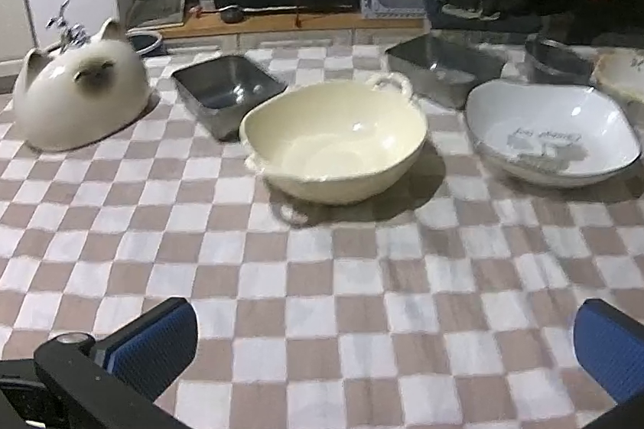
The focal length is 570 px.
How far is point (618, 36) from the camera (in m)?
1.983
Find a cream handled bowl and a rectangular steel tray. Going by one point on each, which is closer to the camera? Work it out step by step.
Cream handled bowl: pixel (330, 141), depth ~ 61.9 cm
Rectangular steel tray: pixel (227, 86), depth ~ 70.8 cm
Depths: 61.9 < 70.8
Answer: cream handled bowl
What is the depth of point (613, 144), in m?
0.603
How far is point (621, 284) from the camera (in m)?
0.453
